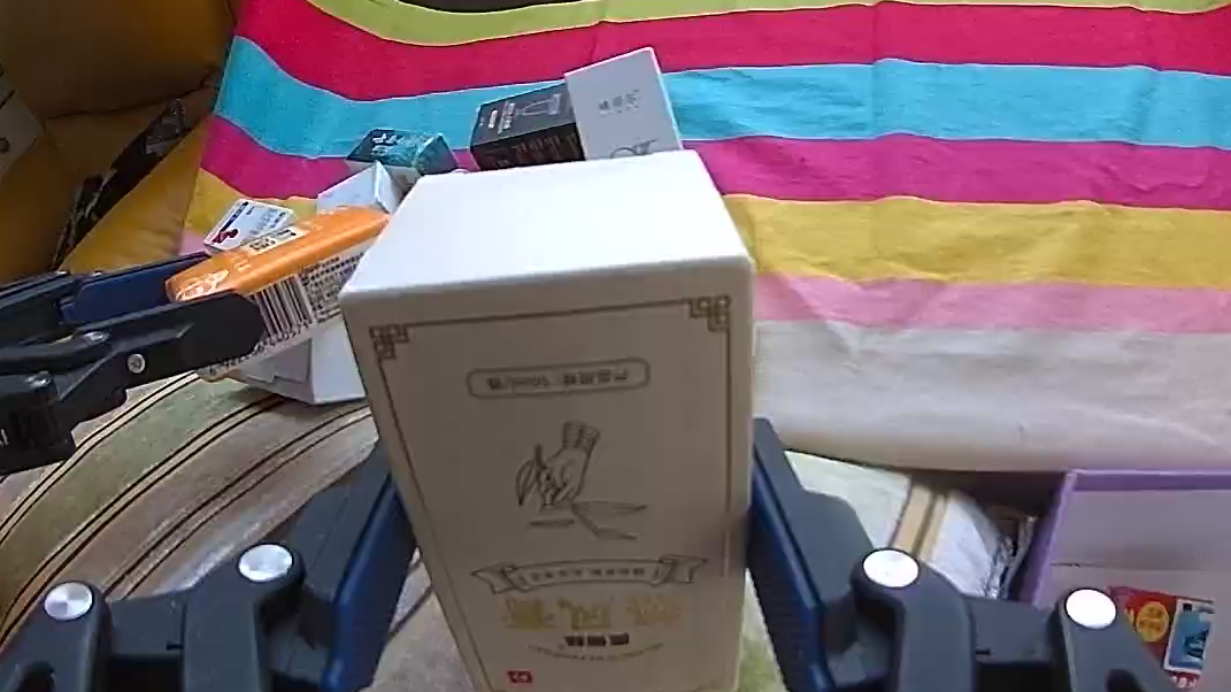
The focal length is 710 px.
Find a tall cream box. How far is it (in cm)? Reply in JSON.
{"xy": [548, 330], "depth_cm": 8.4}
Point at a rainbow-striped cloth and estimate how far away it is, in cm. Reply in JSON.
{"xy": [1066, 60], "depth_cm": 31.3}
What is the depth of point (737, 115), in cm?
36.7
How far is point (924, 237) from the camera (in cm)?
27.6
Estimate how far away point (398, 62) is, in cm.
55.1
